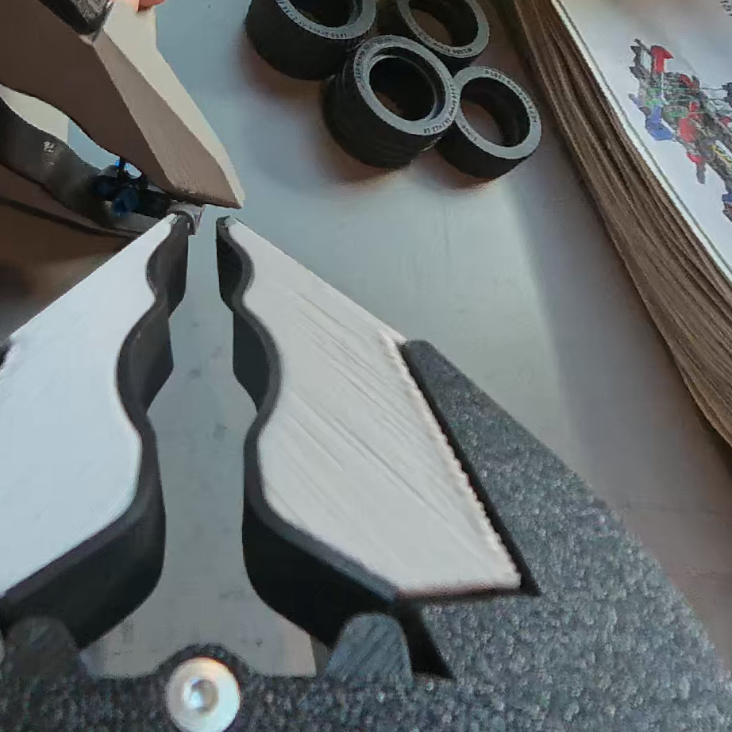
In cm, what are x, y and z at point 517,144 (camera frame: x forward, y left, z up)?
(26.0, -5.5, 8.7)

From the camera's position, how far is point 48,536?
0.07m

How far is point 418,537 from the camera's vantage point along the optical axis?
75mm

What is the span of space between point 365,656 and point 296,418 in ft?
0.10

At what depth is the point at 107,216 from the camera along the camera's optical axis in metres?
0.17

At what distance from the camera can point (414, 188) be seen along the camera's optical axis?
0.24 metres

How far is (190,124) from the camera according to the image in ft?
0.46

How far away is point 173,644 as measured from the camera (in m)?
0.16

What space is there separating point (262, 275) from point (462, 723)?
74 millimetres

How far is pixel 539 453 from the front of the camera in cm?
8.8

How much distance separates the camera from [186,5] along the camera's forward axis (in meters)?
0.21

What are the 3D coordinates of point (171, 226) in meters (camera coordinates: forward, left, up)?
(0.119, 0.039, 0.028)

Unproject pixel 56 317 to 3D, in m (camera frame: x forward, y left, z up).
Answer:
(0.093, 0.049, 0.008)

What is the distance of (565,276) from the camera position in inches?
10.47
